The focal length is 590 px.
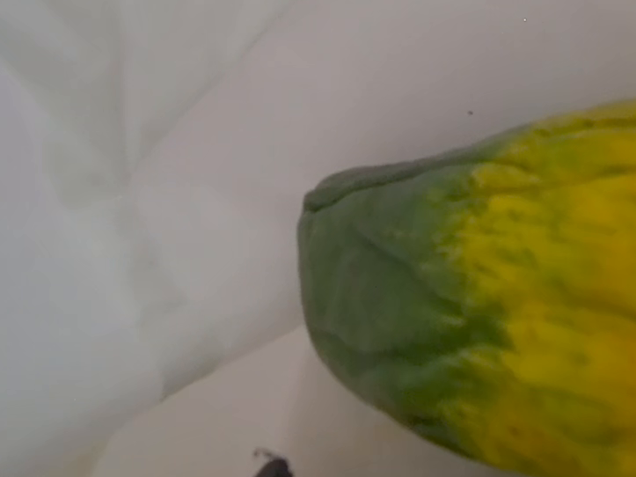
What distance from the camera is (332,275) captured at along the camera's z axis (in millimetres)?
93

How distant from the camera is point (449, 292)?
72 millimetres

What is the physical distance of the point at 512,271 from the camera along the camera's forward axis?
0.220ft

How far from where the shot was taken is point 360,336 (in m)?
0.086

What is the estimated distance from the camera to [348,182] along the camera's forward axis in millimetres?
99
